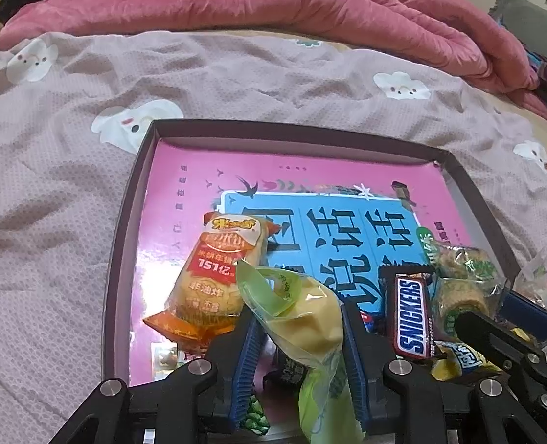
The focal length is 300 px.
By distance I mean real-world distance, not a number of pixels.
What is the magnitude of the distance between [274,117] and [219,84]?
3.22 inches

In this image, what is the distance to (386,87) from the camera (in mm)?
395

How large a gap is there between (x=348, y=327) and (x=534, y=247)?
1.050 feet

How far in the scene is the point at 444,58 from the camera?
59.8 cm

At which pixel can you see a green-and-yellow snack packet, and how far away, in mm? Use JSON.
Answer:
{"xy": [305, 313], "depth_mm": 103}

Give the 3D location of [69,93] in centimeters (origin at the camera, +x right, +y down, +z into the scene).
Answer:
(-23.8, -14.8, 26.6)

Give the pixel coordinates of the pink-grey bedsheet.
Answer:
[16,190]

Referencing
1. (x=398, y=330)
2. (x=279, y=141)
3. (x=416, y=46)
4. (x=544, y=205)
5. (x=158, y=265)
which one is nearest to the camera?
(x=398, y=330)

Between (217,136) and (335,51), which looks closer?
(217,136)

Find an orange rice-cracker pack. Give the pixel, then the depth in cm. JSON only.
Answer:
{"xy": [217, 278], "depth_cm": 13.6}

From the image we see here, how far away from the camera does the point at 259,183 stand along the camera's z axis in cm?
23.8

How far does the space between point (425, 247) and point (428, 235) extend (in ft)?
0.050

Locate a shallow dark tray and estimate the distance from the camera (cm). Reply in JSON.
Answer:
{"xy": [124, 249], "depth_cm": 16.2}

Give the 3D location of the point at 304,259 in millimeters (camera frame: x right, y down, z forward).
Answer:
(21, 25, 201)

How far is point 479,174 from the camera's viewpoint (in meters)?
0.294

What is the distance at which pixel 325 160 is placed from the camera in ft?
0.885

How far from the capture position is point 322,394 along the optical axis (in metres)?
0.100

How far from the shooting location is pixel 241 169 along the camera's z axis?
0.243m

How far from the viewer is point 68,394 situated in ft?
0.372

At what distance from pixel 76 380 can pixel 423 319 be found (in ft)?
0.644
